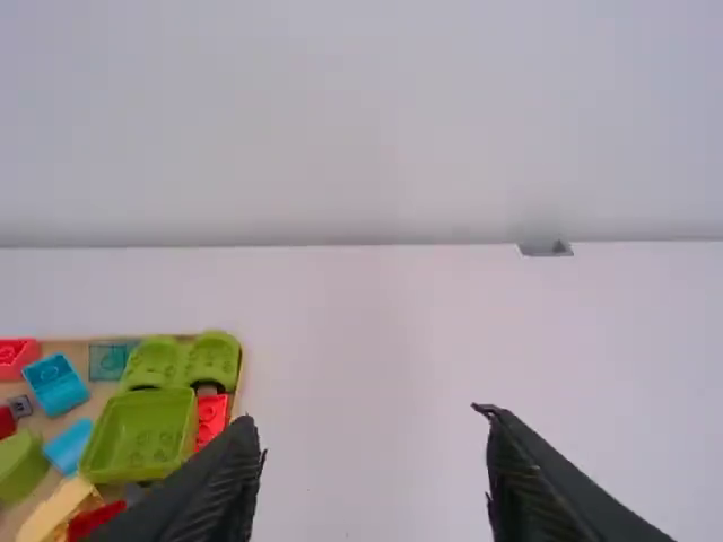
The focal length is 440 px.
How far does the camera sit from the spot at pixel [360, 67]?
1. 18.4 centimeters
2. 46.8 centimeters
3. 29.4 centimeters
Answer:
2
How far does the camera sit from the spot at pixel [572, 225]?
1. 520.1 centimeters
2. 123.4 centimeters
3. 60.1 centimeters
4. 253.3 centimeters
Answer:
3
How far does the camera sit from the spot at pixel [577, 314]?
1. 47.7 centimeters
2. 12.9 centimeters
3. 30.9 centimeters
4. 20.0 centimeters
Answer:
1
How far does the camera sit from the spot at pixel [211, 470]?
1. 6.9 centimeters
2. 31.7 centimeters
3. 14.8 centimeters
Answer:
1
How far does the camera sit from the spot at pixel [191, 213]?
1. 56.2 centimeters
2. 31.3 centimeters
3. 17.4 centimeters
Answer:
1
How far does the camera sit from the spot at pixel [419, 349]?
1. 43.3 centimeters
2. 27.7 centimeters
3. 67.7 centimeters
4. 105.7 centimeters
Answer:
1
